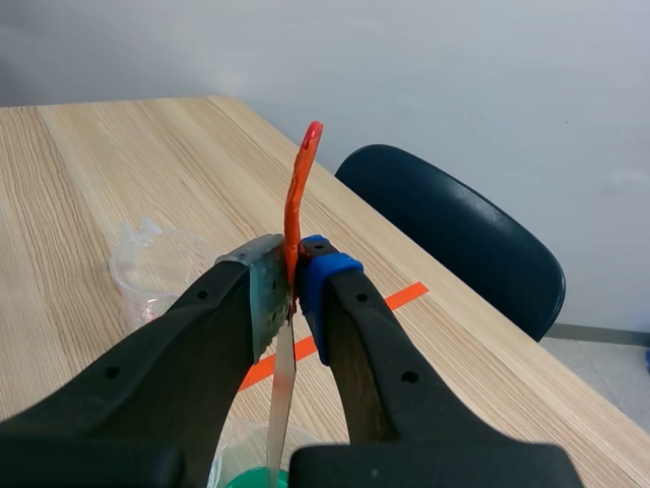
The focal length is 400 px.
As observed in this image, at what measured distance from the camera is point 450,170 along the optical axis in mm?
1072

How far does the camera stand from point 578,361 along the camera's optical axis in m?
1.545

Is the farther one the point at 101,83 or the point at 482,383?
the point at 101,83

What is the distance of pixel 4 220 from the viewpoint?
1.585 ft

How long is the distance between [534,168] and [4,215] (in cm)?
114.1

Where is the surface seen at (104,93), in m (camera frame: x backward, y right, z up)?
(-0.897, -0.518, 0.338)

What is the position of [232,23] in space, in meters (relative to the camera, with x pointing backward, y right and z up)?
(-0.821, -0.207, 0.453)

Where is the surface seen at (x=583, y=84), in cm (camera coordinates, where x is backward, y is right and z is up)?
(-92.9, 59.8, 37.0)

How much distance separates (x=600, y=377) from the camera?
150.5 centimetres

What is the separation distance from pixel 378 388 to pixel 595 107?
3.824 feet

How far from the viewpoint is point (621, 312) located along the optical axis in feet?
4.943

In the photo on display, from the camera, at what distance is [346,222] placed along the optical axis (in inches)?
24.90

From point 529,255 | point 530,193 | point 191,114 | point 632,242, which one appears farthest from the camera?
point 632,242

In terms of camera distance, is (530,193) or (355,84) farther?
(530,193)

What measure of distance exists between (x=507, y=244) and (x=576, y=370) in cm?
124.5

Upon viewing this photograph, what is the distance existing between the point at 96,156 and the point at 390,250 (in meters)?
0.486

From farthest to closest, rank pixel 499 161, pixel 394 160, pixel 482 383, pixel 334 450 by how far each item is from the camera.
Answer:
pixel 499 161 > pixel 394 160 > pixel 482 383 > pixel 334 450

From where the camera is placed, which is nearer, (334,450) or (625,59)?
(334,450)

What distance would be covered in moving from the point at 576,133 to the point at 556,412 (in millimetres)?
833

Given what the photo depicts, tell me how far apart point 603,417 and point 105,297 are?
1.890 ft

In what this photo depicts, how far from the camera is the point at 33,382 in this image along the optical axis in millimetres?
347

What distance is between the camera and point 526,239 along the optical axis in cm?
57.6

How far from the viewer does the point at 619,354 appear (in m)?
1.616
